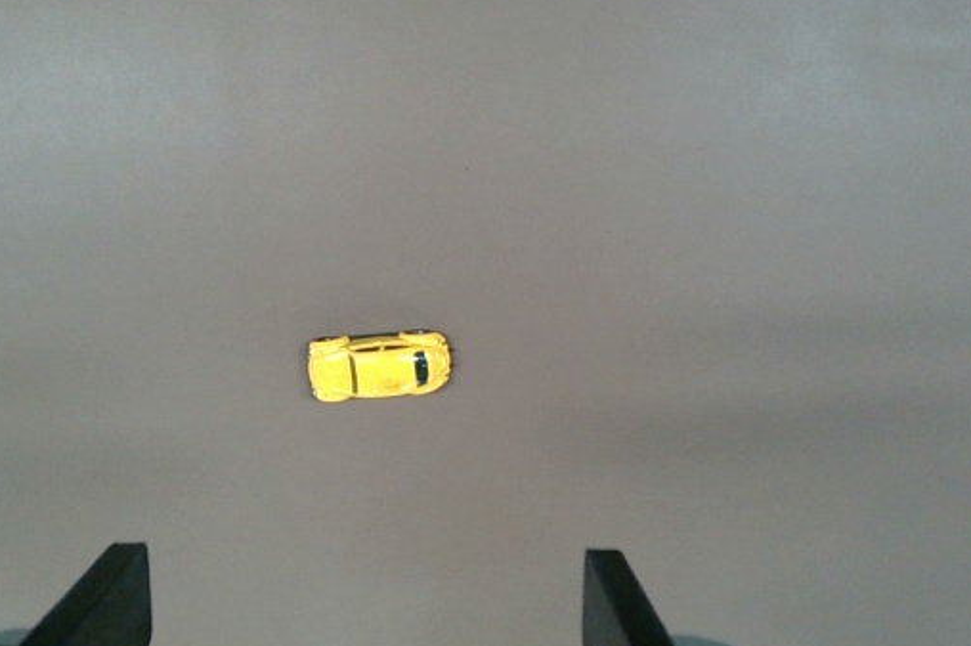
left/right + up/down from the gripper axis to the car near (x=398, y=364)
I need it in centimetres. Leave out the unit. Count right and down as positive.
-0.2, 3.2
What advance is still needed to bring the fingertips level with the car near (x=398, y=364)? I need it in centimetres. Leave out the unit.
36.7
